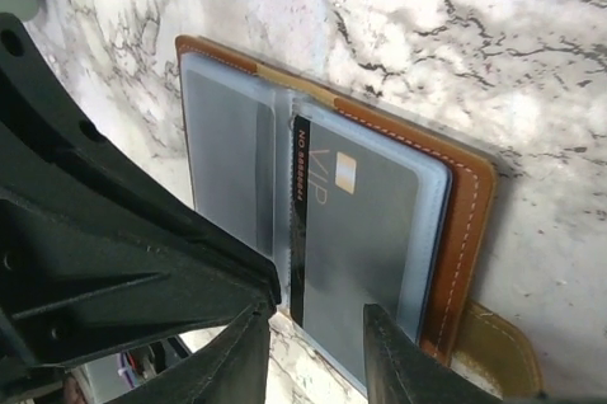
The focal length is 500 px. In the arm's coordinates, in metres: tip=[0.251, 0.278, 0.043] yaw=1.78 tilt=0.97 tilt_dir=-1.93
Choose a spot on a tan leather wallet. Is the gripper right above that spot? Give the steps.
Tan leather wallet: at (461, 329)
Spot straight below the gripper: (361, 295)
Gap right in the picture ≈ 0.033 m
Gap up in the picture ≈ 0.000 m
Picture right, in the arm's axes = (cos(yaw), sin(yaw)) = (cos(1.78), sin(1.78)) = (-0.208, 0.978)
Picture up, in the arm's axes = (-sin(yaw), cos(yaw)) = (-0.978, -0.208)
Move = gap right · picture right + gap up · picture up = 0.033 · (-0.208, 0.978) + 0.000 · (-0.978, -0.208) = (-0.007, 0.032) m
New position = tip + move = (0.251, 0.278) + (-0.007, 0.032) = (0.244, 0.310) m
Distance to move = √((-0.007)² + 0.032²) = 0.033 m
Lined up (within 0.02 m)? 0.033 ≥ 0.02, so no
